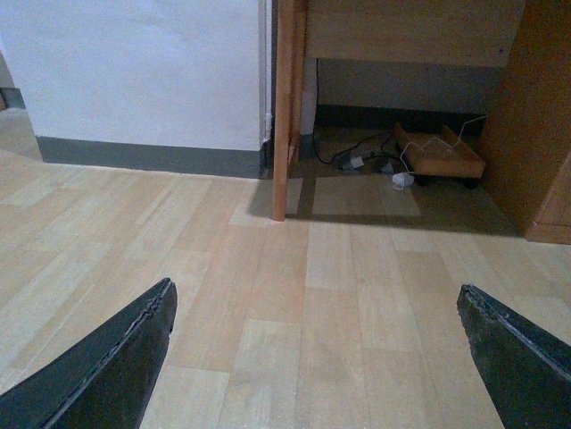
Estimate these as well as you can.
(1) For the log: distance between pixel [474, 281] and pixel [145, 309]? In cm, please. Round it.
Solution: 95 cm.
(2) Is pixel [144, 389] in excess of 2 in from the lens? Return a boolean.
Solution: True
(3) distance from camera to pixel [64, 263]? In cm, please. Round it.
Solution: 88 cm.
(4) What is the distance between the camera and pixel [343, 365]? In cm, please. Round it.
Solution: 66 cm.
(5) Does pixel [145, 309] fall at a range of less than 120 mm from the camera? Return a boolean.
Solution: True
